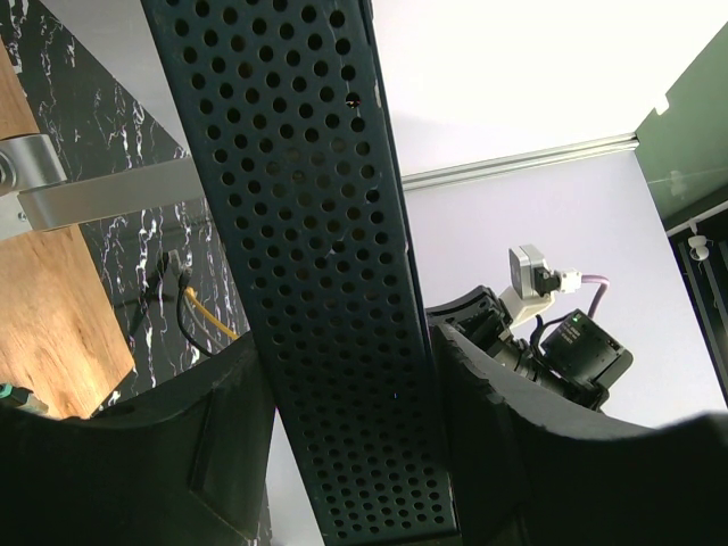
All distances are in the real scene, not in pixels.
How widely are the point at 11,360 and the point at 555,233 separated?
3.337 ft

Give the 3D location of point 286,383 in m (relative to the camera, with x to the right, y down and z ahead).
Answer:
(-0.021, 0.028, 0.115)

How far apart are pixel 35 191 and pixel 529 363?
1.420 ft

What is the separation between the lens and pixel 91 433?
44mm

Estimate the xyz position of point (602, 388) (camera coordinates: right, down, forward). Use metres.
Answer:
(0.228, 0.108, 0.425)

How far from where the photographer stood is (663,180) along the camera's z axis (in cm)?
236.5

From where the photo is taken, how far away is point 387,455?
12.3 centimetres

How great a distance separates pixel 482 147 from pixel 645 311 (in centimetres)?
53.3

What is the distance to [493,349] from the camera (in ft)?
1.314

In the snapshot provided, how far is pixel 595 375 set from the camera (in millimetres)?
422

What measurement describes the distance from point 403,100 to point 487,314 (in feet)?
1.627

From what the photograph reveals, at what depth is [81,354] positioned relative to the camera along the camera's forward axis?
16.08 inches

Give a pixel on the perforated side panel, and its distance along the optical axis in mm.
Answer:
[319,251], 101 mm

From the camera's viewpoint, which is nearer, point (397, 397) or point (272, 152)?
point (272, 152)

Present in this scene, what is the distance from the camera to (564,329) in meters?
0.427

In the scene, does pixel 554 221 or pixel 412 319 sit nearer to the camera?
pixel 412 319

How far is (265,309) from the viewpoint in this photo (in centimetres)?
10.7
